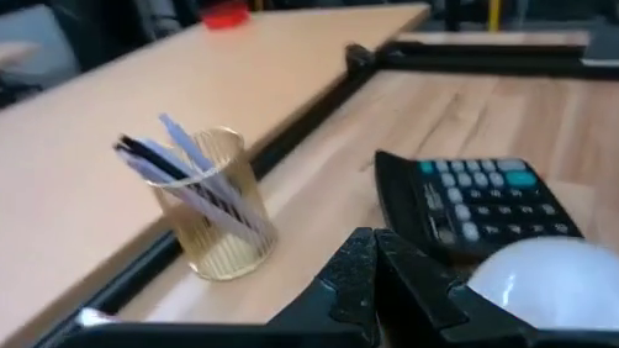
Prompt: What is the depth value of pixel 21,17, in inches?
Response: It's roughly 119.5 inches from the lens.

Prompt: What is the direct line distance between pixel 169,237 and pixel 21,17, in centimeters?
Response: Best guess: 356.9 centimeters.

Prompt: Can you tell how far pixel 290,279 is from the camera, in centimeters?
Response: Looks like 31.0 centimeters.

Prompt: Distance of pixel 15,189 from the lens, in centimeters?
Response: Estimated at 55.6 centimeters.

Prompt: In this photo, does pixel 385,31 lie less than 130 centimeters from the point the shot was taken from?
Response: yes

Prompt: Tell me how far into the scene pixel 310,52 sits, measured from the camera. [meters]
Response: Pixel 310,52 sits about 0.799 meters away.

